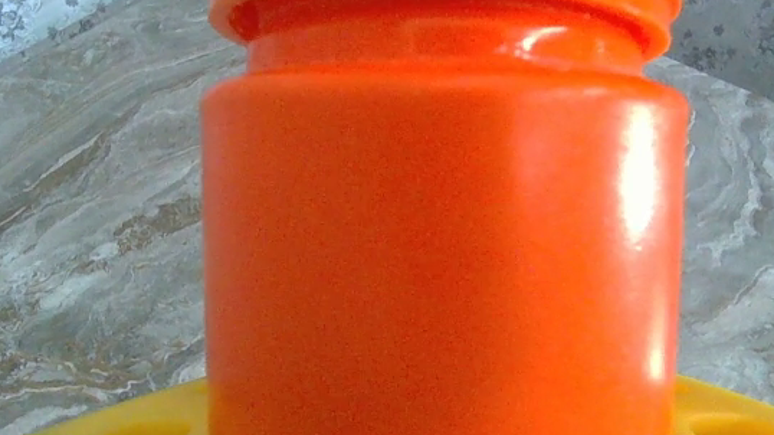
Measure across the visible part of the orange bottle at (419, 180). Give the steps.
Actual size ≈ 4.9 cm
Endpoints: (203, 180), (685, 180)
Size in pixels = 685 - 203 = 482 px
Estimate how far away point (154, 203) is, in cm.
39.9
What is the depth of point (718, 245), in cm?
45.2
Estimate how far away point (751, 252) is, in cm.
45.3
